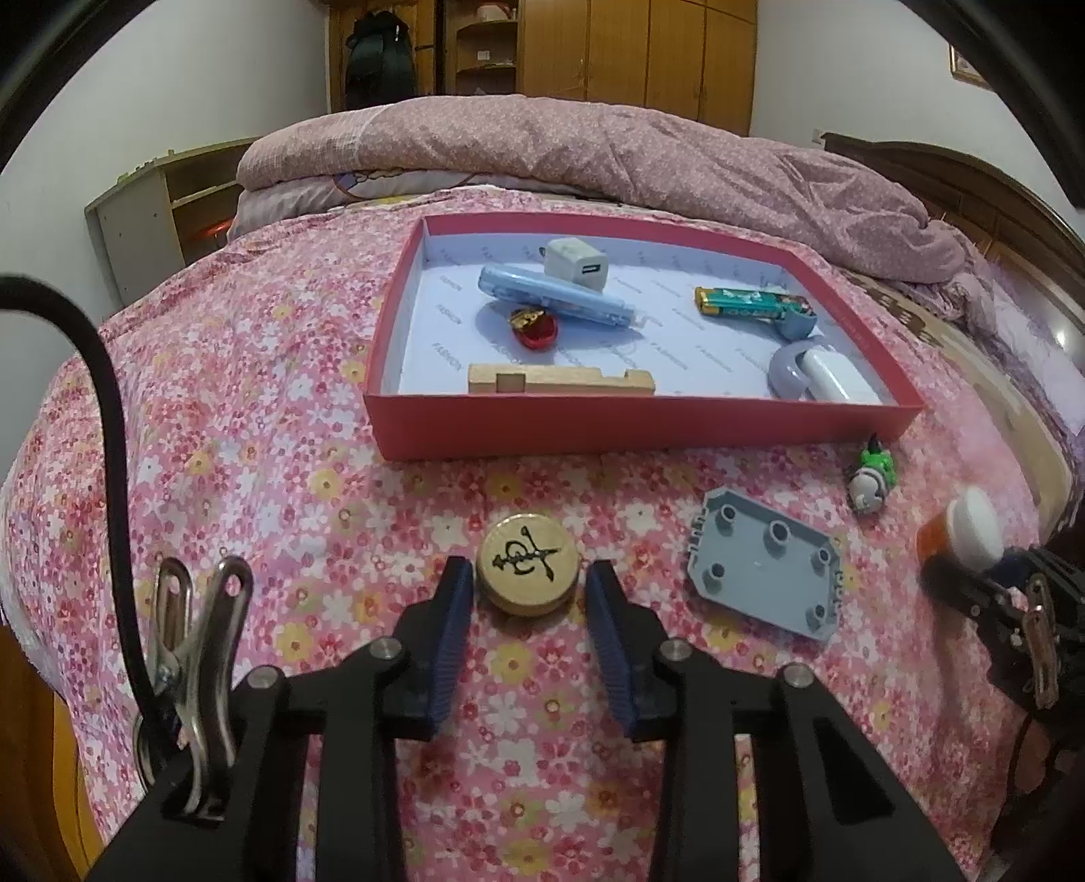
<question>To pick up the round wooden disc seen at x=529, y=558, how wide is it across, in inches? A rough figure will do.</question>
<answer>1 in</answer>
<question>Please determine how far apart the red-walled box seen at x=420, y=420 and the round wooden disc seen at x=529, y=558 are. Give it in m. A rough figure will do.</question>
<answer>0.06 m</answer>
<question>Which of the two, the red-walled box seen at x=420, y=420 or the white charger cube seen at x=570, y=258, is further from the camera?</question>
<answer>the white charger cube</answer>
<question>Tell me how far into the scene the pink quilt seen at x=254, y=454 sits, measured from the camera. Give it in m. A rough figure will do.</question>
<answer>0.15 m</answer>
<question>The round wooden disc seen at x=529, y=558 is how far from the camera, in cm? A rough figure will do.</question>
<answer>12 cm</answer>
